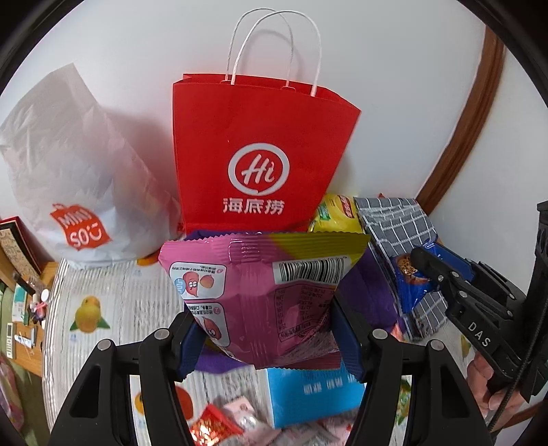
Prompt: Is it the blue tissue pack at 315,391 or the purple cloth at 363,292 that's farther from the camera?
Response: the purple cloth

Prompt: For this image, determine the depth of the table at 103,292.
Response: ~25.7 centimeters

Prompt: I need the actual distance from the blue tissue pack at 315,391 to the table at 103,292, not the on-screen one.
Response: ~34.2 centimeters

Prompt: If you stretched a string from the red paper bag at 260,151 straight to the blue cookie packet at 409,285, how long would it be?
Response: ~22.5 centimeters

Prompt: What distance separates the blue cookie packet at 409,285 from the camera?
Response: ~14.6 centimeters

